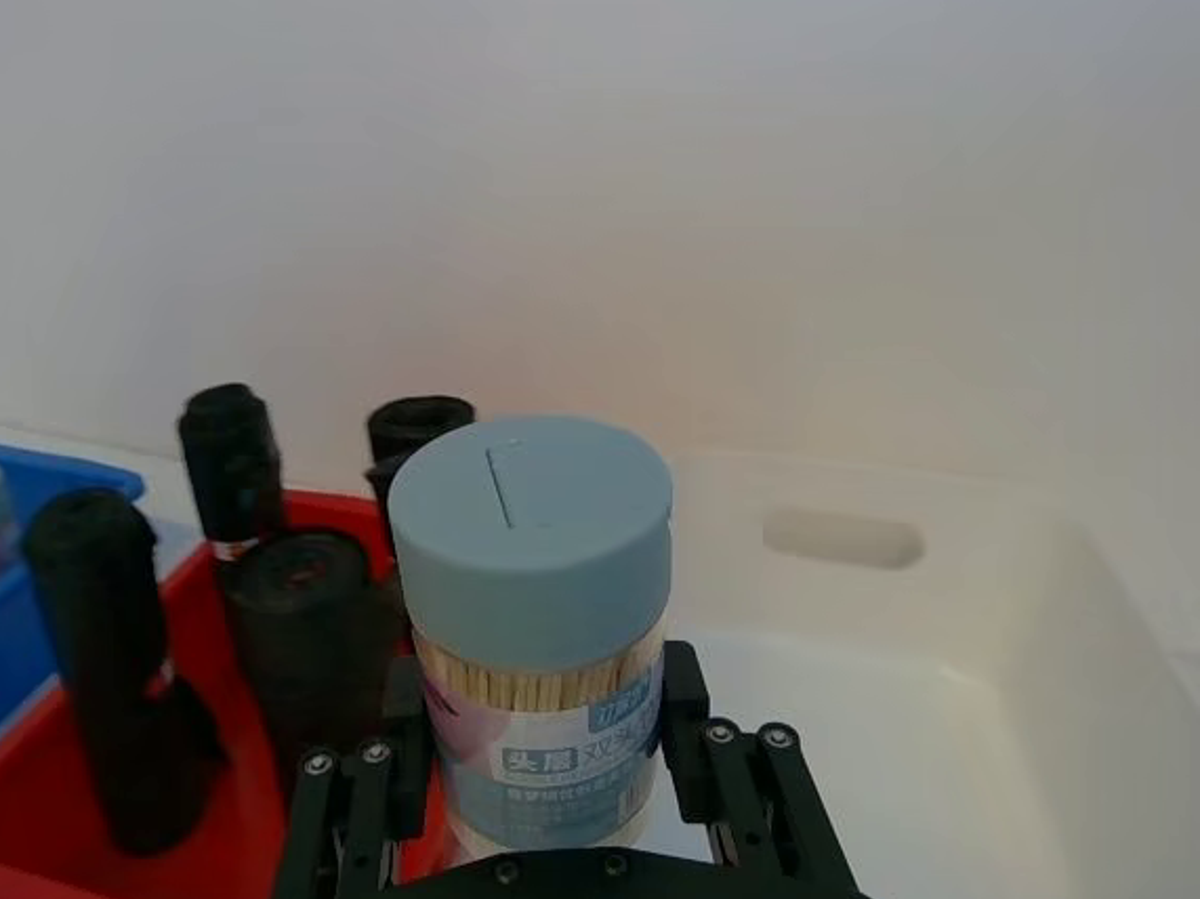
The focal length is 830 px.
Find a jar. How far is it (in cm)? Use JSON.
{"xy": [530, 521], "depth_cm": 12.4}
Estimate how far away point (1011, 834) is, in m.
0.36
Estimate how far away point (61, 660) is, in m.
0.30
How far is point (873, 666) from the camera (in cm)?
44.2
